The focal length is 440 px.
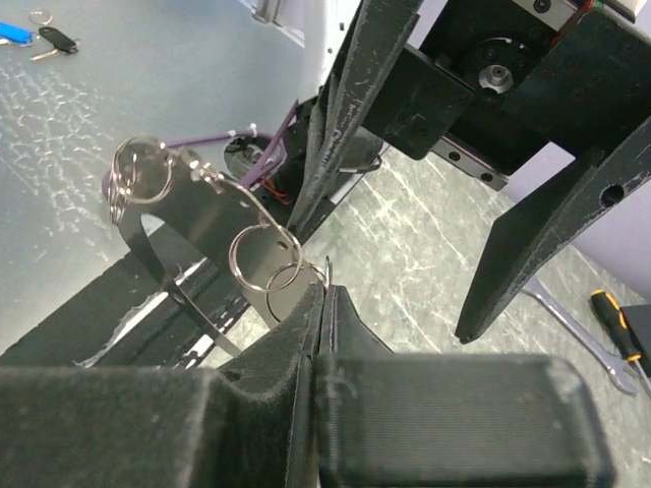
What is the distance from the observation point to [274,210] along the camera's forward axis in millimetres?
506

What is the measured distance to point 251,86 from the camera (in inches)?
24.43

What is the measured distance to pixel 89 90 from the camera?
1.697 feet

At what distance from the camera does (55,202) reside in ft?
1.410

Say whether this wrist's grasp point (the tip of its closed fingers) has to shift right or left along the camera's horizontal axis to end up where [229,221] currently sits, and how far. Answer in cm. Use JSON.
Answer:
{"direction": "left", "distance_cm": 3.5}

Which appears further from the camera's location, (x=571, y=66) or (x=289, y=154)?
(x=289, y=154)

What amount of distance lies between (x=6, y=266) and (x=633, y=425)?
2.321 ft

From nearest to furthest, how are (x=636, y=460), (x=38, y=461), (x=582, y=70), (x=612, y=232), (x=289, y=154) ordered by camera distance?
1. (x=38, y=461)
2. (x=582, y=70)
3. (x=289, y=154)
4. (x=636, y=460)
5. (x=612, y=232)

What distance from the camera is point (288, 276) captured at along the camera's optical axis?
15.6 cm

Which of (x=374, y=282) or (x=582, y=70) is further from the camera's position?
(x=374, y=282)

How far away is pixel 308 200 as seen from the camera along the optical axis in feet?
0.560

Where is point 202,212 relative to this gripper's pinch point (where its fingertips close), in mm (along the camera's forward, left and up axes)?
(9, 44, 29)

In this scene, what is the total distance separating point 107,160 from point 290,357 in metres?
0.464

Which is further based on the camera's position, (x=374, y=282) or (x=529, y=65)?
(x=374, y=282)

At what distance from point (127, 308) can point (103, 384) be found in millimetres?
400

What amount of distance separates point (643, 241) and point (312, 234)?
1.722ft

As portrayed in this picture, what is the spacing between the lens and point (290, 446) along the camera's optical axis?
0.186 feet

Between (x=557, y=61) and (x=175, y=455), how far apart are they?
180 mm

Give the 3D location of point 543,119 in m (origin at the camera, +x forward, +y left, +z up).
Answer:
(0.177, -0.090, 0.051)

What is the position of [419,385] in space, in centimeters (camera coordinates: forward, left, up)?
(3.2, -0.7, -1.0)

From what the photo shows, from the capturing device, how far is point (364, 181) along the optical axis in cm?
60.3

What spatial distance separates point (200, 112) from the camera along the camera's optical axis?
1.839 feet

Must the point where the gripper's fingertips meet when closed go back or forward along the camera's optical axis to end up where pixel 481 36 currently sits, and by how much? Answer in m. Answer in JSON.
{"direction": "forward", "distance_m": 0.025}

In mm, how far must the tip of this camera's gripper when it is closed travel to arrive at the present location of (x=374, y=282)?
372

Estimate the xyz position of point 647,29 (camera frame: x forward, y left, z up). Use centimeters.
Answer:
(49.5, -37.8, 25.2)

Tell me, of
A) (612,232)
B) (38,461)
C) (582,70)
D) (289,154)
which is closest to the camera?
(38,461)

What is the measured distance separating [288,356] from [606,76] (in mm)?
154
